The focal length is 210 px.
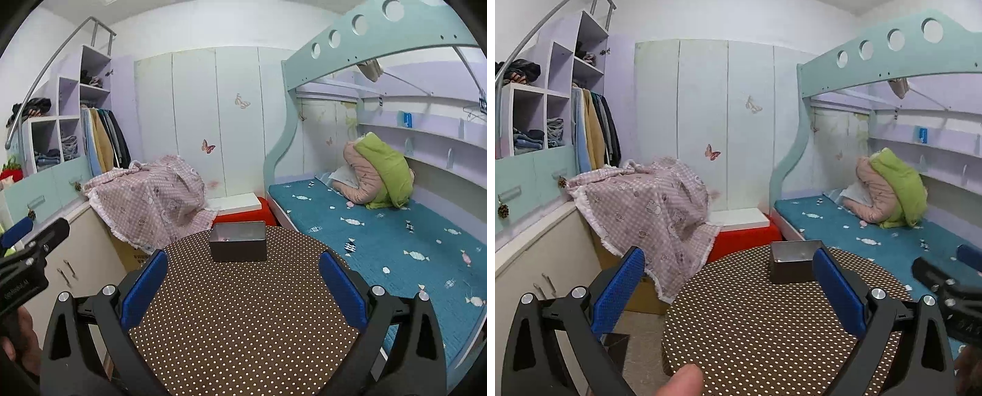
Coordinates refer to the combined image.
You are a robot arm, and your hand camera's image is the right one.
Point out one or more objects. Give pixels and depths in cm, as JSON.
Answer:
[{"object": "grey metal box", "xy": [793, 265], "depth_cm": 45.7}, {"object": "round brown polka-dot table", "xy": [763, 329], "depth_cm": 34.5}, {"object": "pink checked cloth", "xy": [649, 208], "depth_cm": 90.5}]

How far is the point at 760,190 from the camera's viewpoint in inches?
72.23

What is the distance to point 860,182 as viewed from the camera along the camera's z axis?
152.7cm

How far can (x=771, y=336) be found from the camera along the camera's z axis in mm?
325

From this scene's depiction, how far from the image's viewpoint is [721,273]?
524mm

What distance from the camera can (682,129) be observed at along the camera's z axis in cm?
154.9

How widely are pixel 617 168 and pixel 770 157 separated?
47.41 inches

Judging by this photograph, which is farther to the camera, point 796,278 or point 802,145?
point 802,145

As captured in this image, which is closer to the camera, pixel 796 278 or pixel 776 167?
pixel 796 278

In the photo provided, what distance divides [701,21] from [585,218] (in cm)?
171.7

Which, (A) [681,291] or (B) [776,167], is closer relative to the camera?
(A) [681,291]

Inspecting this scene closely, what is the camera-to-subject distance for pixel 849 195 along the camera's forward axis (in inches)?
62.40

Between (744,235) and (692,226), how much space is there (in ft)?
1.248

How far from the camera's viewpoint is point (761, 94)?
1588 millimetres

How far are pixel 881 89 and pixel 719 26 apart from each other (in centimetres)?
168.2

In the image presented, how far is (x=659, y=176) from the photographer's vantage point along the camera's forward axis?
1029mm

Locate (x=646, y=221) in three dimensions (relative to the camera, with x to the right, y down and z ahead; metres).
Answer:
(-0.428, 0.113, 0.918)

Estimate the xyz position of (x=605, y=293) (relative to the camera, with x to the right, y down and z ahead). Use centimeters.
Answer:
(-5.5, 4.1, 6.9)
